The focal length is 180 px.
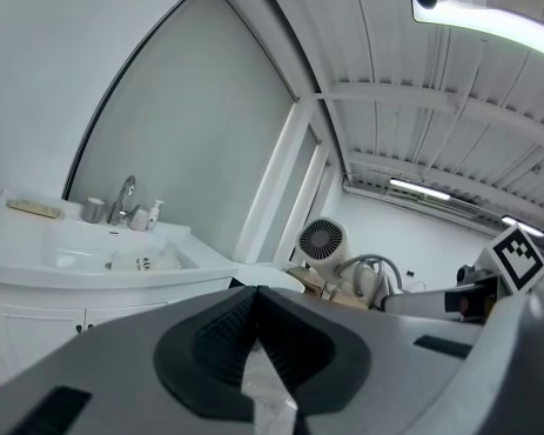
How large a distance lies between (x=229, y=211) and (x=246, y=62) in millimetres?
1370

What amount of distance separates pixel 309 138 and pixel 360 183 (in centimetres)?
274.8

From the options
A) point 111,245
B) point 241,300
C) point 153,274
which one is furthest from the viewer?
point 111,245

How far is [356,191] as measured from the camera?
4.506m

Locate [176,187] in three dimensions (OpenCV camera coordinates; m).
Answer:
(-0.657, -0.202, 1.104)

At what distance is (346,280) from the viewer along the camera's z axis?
241 mm

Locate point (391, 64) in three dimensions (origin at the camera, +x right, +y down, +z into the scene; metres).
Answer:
(1.286, -1.525, 1.261)

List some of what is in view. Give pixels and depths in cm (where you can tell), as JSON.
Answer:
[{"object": "tap", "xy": [116, 213], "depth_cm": 65.5}, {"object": "white vanity", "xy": [85, 254]}]

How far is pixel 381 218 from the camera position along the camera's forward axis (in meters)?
4.244

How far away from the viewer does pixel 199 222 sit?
1.373m

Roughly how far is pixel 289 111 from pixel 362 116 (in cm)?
119.2

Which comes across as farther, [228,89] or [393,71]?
[393,71]

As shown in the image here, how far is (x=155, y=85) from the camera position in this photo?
73.3 cm

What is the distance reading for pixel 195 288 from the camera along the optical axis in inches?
26.84

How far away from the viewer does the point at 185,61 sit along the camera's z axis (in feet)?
2.634

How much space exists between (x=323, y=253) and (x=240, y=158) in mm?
1478

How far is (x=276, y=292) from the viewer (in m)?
0.106

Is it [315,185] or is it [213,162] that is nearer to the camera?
[213,162]
